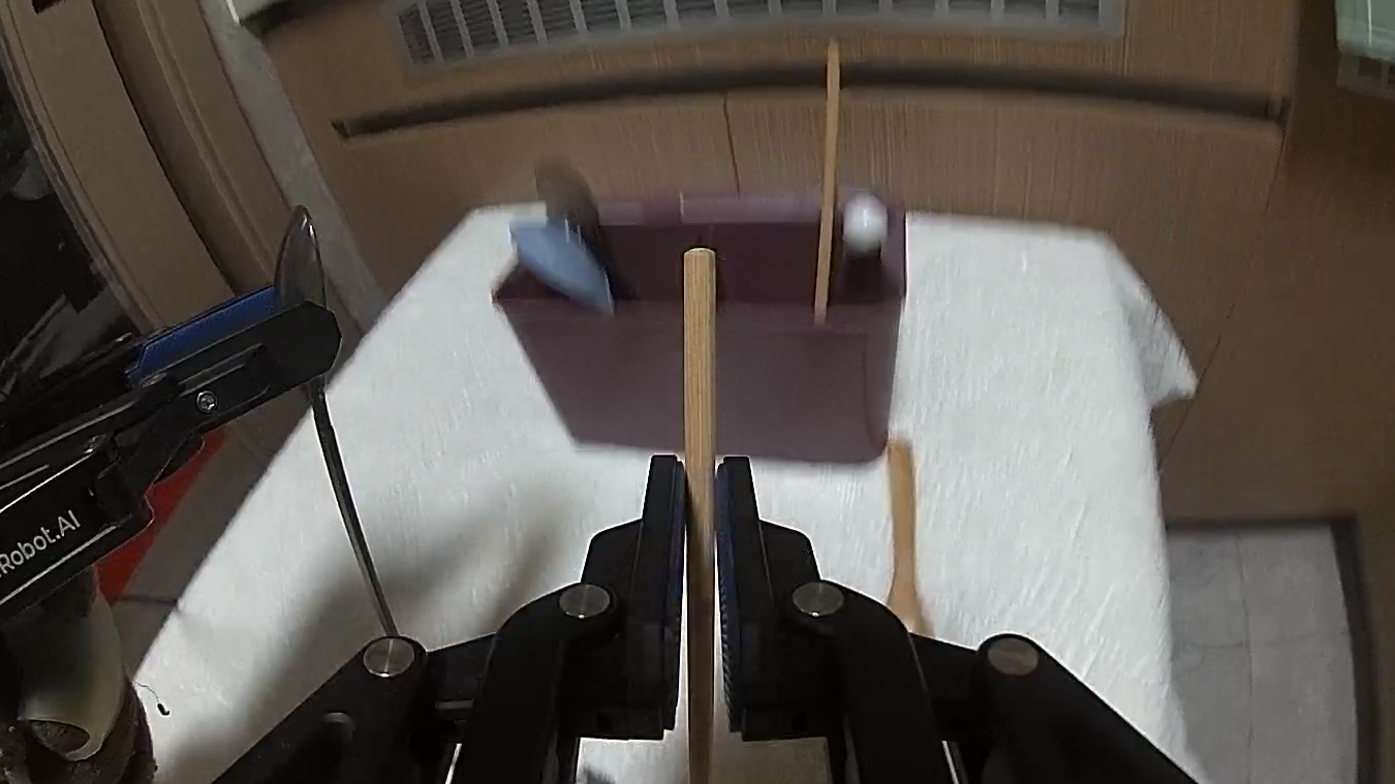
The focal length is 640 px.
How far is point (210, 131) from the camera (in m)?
0.491
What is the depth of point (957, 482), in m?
0.286
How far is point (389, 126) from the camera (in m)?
0.582
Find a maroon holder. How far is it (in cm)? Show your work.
Position in the image: (802, 388)
Edge pixels: (502, 310), (897, 335)
Apparent span = sqrt((897 - 502)^2 + (335 - 310)^2) = 396 px
Actual span: about 17.6 cm
Distance from the camera = focal length * actual span / apparent span = 640 * 17.6 / 396 = 28.4 cm
